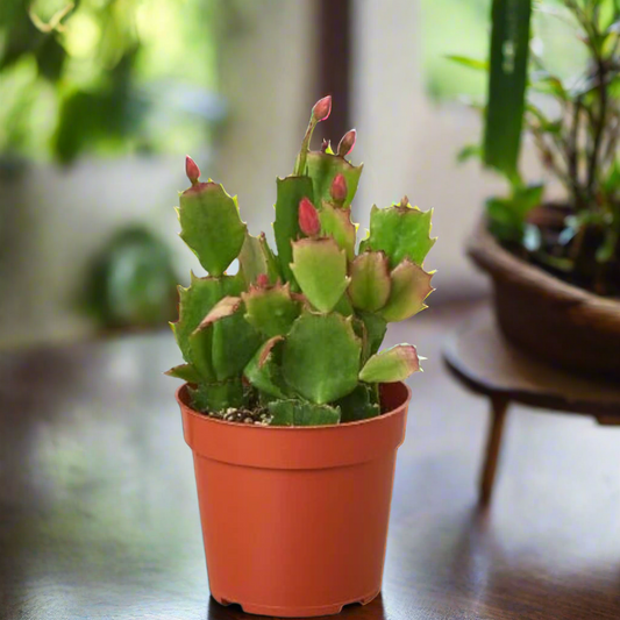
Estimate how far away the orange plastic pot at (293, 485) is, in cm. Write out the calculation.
Endpoints: (181, 386), (372, 600)
Real span ≈ 11.7 cm
Apparent span = √((372 − 181)² + (600 − 386)²) = 287 px
Focal length ≈ 1600 px
Distance from the camera = focal length × real span / apparent span = 1600 × 11.7 / 287 = 65.2 cm
